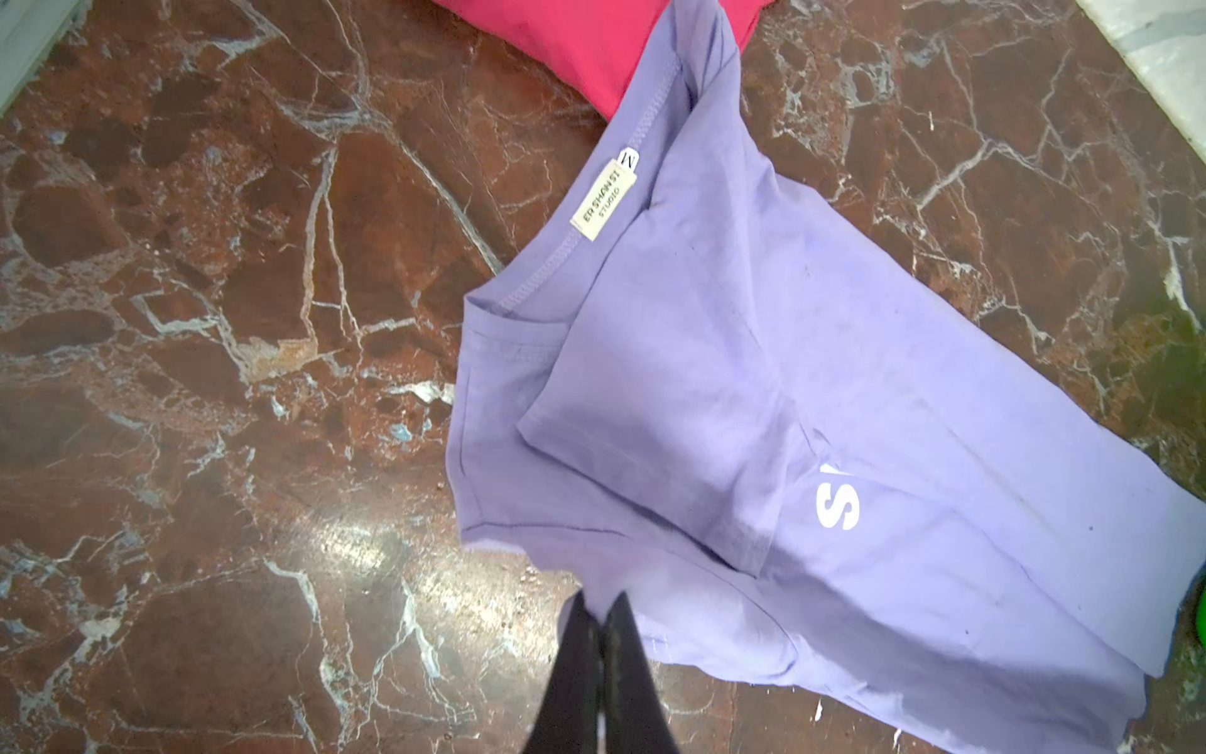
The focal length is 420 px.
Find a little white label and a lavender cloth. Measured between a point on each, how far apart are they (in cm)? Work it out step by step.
Little white label: pixel (617, 179), depth: about 22.5 cm
Lavender cloth: pixel (743, 433), depth: about 24.9 cm
Gap in the image plane: about 14.9 cm
Depth gap = 24.9 - 22.5 = 2.4 cm
Straight-line distance = sqrt(gap in the image plane^2 + depth gap^2) = sqrt(14.9^2 + 2.4^2) = 15.1 cm
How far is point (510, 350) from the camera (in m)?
0.225
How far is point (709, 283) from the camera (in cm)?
23.8
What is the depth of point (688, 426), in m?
0.240
